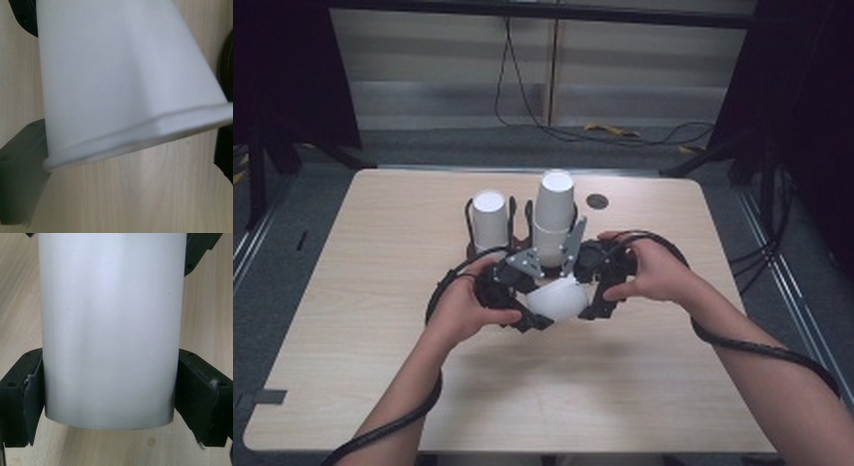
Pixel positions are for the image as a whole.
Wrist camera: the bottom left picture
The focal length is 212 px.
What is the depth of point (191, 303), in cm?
20.3
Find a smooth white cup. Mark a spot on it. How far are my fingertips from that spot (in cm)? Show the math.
Where the fingertips would meet: at (105, 363), depth ~ 11.4 cm
Smooth white cup: at (110, 325), depth ~ 6.6 cm
Ahead = object depth - fingertip depth = 6.6 - 11.4 = -4.8 cm
Right of the fingertips ~ -0.2 cm
Down from the fingertips ~ -1.5 cm
Total distance = sqrt(ahead**2 + right**2 + down**2) = sqrt((-4.8)**2 + (-0.2)**2 + (-1.5)**2) = 5.0 cm
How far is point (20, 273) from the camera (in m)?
0.206
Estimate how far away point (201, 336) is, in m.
0.188
